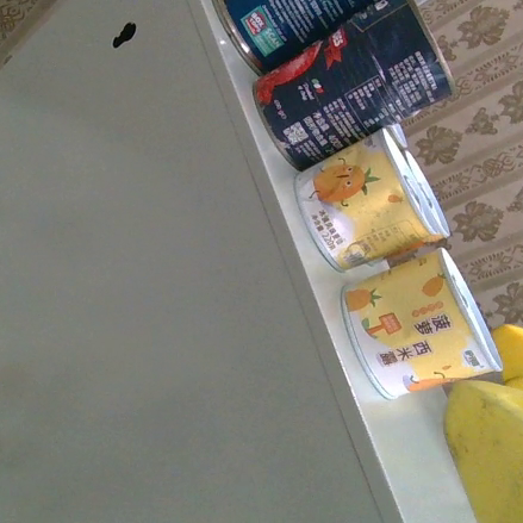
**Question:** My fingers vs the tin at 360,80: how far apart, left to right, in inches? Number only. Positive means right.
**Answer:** +3.5

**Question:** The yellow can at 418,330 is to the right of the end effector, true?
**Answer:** yes

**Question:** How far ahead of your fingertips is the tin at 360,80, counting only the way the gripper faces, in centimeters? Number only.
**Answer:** 21.9

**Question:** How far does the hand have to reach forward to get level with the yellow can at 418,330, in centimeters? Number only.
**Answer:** 13.9

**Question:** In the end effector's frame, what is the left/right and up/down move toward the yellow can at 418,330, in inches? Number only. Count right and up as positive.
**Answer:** [+4.6, -3.3]

